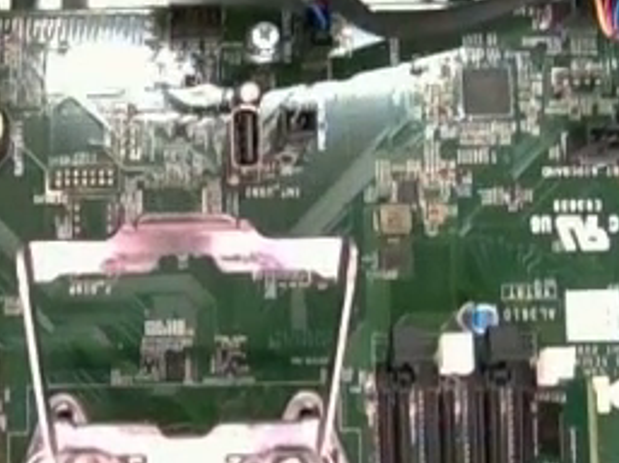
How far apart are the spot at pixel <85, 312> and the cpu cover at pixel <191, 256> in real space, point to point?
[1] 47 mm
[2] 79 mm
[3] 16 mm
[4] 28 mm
4
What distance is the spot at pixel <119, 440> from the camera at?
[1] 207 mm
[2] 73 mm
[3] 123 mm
1
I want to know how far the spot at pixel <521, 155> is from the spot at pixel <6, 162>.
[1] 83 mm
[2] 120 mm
2
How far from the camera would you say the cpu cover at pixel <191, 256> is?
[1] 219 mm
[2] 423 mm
1
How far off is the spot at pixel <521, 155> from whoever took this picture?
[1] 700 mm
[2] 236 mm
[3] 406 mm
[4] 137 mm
2
